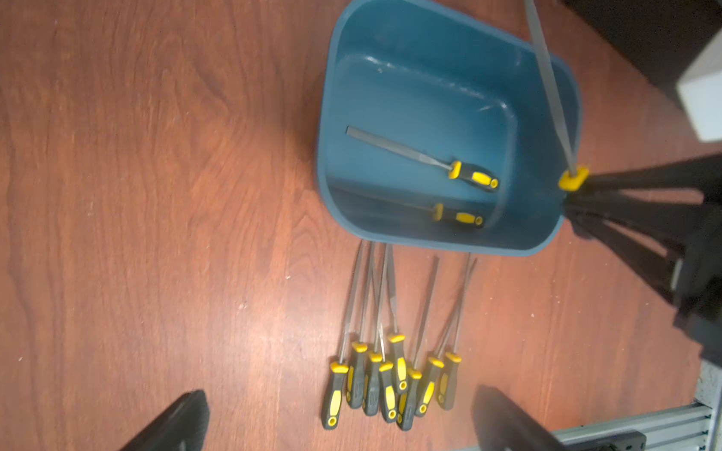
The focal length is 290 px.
Input: Point [432, 172] and point [286, 280]: distance, in cm? A rough figure will do.
Output: 18 cm
Input: Point [168, 404] and point [101, 355]: distance, in cm? A rough figure will do.
Output: 7 cm
Input: Point [124, 252] and point [37, 449]: distance, in cm? A rough figure will do.
Output: 16 cm
Input: Is point [101, 355] nearer to the camera than point [432, 172], or the other way round?
Output: Point [101, 355]
Input: Point [186, 403] and point [37, 449]: which is further from the camera?
Output: Point [37, 449]
